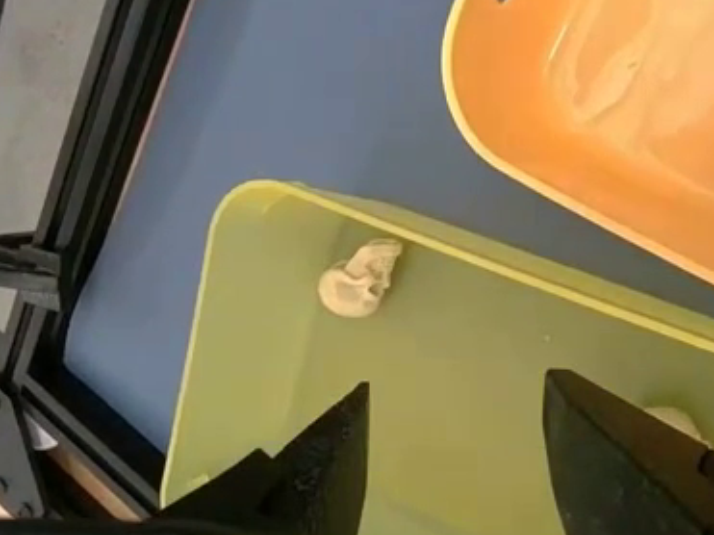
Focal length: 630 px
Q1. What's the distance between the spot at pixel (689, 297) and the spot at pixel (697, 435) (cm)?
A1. Measured in 3D, the distance from the spot at pixel (689, 297) to the spot at pixel (697, 435) is 4.4 centimeters.

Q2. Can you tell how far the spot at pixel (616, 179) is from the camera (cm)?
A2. The range from the camera to the spot at pixel (616, 179) is 18.4 centimeters.

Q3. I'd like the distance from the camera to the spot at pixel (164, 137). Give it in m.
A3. From the lens, the spot at pixel (164, 137) is about 0.271 meters away.

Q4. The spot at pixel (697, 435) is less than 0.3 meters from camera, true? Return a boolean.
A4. True

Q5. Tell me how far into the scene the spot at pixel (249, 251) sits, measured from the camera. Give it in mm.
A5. The spot at pixel (249, 251) appears at a camera distance of 194 millimeters.

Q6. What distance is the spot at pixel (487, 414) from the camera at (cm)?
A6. The distance between the lens and the spot at pixel (487, 414) is 21.9 centimeters.

